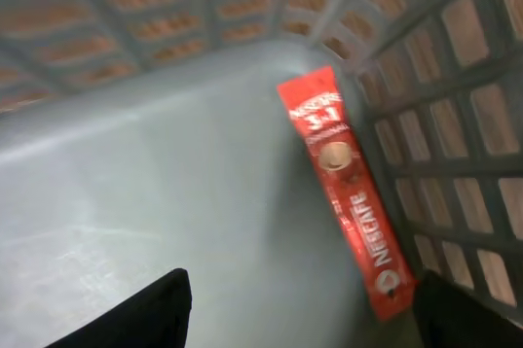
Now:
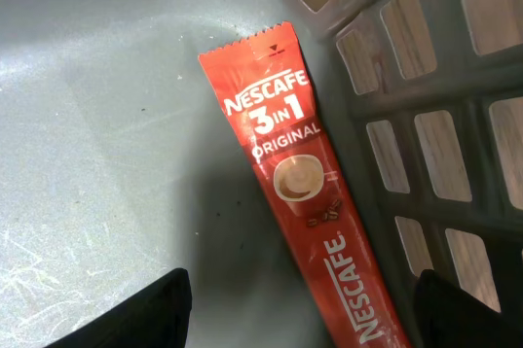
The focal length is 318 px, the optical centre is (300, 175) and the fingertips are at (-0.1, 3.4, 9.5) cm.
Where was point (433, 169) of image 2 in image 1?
[411, 146]
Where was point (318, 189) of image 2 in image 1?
[347, 162]
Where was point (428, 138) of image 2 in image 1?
[408, 129]
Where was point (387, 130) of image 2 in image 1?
[386, 126]
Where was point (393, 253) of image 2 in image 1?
[395, 203]
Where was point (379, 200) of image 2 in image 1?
[385, 169]
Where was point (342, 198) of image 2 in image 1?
[361, 169]
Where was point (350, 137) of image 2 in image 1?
[366, 132]
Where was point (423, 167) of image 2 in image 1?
[407, 147]
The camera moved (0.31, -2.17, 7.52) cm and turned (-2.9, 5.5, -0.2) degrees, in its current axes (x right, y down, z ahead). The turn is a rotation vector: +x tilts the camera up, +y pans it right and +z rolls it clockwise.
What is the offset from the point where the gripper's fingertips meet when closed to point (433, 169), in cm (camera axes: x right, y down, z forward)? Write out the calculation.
Same point in image 1: (411, 146)
Lens distortion: small
Corrected for the turn = (411, 146) rotated by (2.9, -5.5, 0.2) degrees = (378, 131)
Parallax in x = 378 - 433 = -55 px
Pixels from centre = 378 - 300 = 78 px
Depth = (focal length * move right - pixels from centre * move ahead) / parallax = (318 * 0.31 - 78 * 7.52) / (-55) = (98.58 - 586.56) / (-55) = -487.98 / (-55) = 8.9 cm
Right of the camera = (x - centre x) * depth / focal length = (433 - 300) * 8.9 / 318 = 3.7 cm
Down from the camera = (y - centre y) * depth / focal length = (169 - 175) * 8.9 / 318 = -0.2 cm
Offset = (right, down, depth) - fingertips = (3.7, -0.2, 8.9) - (-0.1, 3.4, 9.5) = (3.8, -3.6, -0.6) cm
Between the fingers? no
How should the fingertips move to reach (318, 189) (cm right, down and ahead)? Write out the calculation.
Same point in image 1: (347, 162)
Lens distortion: small
Corrected for the turn = (347, 162) rotated by (2.9, -5.5, 0.2) degrees = (316, 146)
Parallax in y = 146 - 189 = -43 px
Pixels from centre = 146 - 175 = -29 px
Depth = (focal length * move down - pixels from centre * move ahead) / parallax = (318 * (-2.17) - (-29) * 7.52) / (-43) = (-690.06 - (-218.08)) / (-43) = -471.98 / (-43) = 11.0 cm
Right of the camera = (x - centre x) * depth / focal length = (318 - 300) * 11.0 / 318 = 0.6 cm
Down from the camera = (y - centre y) * depth / focal length = (189 - 175) * 11.0 / 318 = 0.5 cm
Offset = (right, down, depth) - fingertips = (0.6, 0.5, 11.0) - (-0.1, 3.4, 9.5) = (0.7, -2.9, 1.5) cm
Between the fingers? no
